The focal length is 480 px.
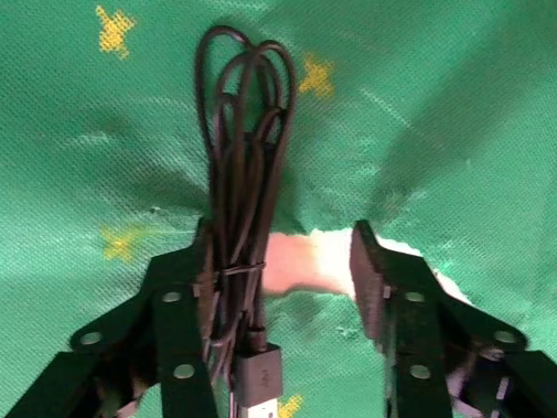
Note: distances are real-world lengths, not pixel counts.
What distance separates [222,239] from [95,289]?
0.047 meters

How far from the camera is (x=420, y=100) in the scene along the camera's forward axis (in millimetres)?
170

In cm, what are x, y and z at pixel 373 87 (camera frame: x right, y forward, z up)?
(3.2, 16.6, 4.1)

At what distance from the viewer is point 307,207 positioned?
0.554 feet

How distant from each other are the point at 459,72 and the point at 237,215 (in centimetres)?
9.2

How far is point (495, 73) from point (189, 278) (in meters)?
0.128

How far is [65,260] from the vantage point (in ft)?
0.508

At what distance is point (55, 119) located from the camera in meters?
0.147

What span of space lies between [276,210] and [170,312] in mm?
64

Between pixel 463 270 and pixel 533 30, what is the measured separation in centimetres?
8.8

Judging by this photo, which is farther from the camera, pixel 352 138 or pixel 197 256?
pixel 352 138

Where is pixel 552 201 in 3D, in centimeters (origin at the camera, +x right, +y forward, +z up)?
(10.3, 18.6, 0.3)

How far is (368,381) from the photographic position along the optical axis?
0.610 ft

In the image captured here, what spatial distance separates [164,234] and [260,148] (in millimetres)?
43

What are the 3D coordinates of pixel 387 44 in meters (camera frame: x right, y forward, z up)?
(0.036, 0.164, 0.055)

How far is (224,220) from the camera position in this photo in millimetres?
156

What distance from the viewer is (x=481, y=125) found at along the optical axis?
176 millimetres

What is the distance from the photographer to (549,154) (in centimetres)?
18.3

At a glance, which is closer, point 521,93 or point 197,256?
point 197,256

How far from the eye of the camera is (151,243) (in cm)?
15.9
